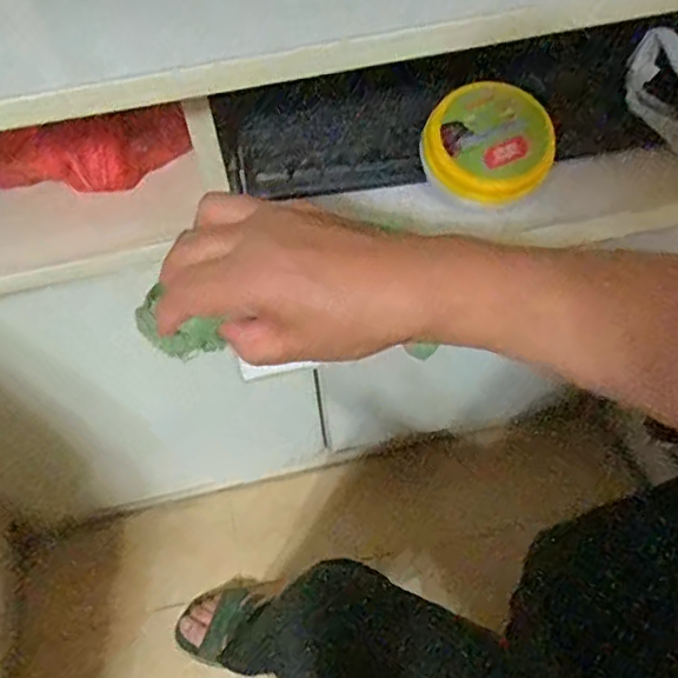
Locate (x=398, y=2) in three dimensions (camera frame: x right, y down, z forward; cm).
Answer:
(5.3, -29.9, 58.5)

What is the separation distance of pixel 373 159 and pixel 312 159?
0.153 feet

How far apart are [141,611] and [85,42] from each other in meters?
0.79

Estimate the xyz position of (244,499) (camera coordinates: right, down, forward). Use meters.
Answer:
(-0.152, 0.258, 1.056)

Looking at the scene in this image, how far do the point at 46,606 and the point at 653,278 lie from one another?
935mm

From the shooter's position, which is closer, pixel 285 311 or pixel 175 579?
pixel 285 311

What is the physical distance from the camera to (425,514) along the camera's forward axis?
1023 mm

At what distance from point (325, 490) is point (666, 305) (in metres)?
0.80

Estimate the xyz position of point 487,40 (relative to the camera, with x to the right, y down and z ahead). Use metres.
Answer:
(0.091, -0.183, 0.403)

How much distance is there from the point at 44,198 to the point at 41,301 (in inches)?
4.13

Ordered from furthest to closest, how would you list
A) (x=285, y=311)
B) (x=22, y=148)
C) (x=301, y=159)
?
(x=22, y=148)
(x=301, y=159)
(x=285, y=311)

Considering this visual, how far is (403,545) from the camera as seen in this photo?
102.8 centimetres

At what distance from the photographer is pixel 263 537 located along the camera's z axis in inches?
40.99

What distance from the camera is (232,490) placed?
1.06m

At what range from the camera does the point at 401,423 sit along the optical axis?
39.41 inches

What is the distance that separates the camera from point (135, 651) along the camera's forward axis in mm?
939

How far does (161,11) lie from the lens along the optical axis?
0.56 meters

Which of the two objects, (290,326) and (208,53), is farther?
(208,53)

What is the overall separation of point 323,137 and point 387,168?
0.06m

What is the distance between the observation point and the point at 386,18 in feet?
1.93

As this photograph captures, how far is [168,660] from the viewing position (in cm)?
92.8

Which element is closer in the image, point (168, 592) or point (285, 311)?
point (285, 311)

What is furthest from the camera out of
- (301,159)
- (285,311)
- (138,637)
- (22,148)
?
(138,637)
